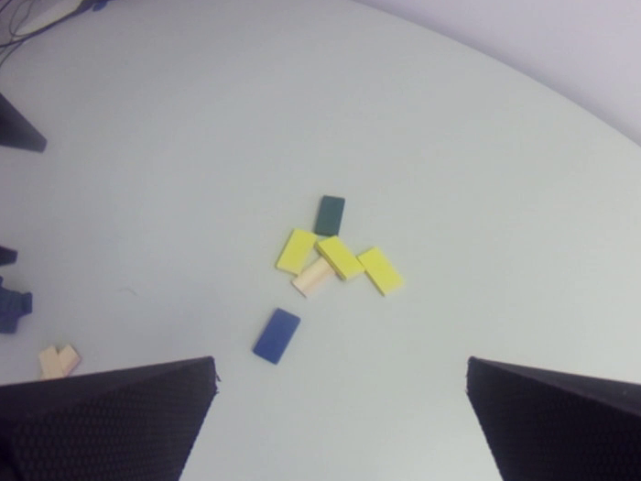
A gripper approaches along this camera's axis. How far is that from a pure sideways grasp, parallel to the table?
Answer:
58 degrees
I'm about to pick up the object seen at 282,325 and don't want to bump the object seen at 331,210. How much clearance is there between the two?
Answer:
7.8 cm
